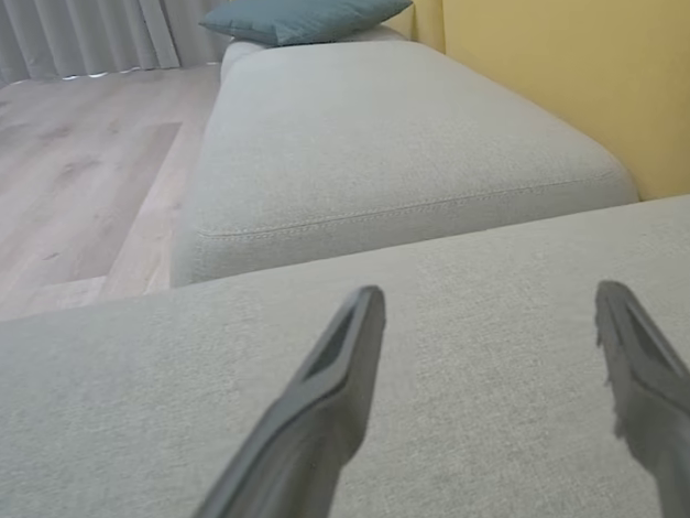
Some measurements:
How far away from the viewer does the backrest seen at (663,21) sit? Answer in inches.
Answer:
It's about 22.5 in away.
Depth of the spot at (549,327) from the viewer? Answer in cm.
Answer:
29.5 cm.
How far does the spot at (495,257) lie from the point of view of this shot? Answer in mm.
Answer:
I'd estimate 387 mm.
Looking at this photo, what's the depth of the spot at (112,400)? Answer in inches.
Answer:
12.7 in or so.
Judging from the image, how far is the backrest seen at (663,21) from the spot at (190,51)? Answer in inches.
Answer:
It comes to 134.5 in.
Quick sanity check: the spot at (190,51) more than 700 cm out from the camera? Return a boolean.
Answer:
false
